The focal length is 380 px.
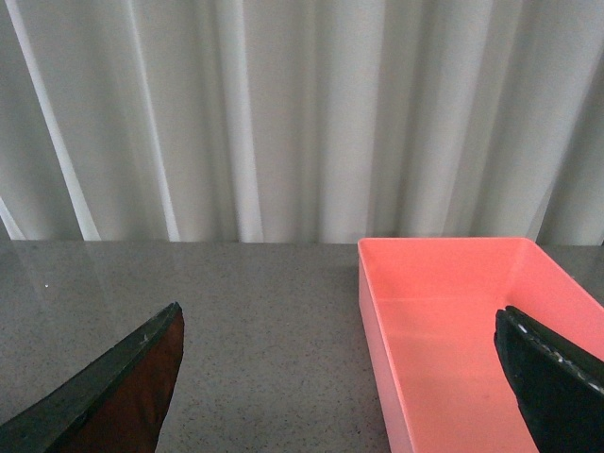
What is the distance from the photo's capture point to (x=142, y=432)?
0.081m

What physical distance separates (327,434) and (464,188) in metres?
0.473

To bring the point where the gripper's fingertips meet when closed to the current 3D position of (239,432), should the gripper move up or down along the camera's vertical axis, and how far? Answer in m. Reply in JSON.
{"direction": "down", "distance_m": 0.186}

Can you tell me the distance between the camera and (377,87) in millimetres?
570

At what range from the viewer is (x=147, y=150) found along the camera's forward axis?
26.31 inches

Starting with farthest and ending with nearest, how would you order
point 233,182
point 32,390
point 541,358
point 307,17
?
1. point 233,182
2. point 307,17
3. point 32,390
4. point 541,358

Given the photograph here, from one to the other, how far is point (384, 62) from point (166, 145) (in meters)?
0.371

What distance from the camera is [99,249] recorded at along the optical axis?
2.298 feet

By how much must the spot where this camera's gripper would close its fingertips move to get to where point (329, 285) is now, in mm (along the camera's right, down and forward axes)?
(36, 64, 500)

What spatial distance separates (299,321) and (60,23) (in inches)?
21.90

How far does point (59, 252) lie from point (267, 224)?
39.1cm

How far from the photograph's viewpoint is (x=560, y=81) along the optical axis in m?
0.532

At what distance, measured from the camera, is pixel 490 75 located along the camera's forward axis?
557 millimetres

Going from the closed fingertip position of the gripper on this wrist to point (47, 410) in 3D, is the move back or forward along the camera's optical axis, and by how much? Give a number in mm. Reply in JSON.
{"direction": "back", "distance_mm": 37}

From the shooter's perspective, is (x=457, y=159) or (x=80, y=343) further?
(x=457, y=159)

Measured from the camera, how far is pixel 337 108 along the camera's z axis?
59.9 centimetres

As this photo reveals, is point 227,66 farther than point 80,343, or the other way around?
point 227,66

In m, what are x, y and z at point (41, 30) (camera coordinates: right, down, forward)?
(-0.378, -0.290, 0.539)

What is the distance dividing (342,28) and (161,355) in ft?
1.839

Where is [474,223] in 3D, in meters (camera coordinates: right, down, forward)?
(0.331, -0.015, 0.721)

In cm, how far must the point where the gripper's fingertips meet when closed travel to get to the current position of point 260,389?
37.2

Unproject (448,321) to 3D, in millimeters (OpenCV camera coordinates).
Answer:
(204, 125, 520)

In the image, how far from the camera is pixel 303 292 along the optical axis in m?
0.587

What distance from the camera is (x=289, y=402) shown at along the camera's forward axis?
415 mm

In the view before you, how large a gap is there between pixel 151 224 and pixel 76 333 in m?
0.291

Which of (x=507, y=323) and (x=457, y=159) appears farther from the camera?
(x=457, y=159)

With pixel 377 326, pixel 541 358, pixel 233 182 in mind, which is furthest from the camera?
pixel 233 182
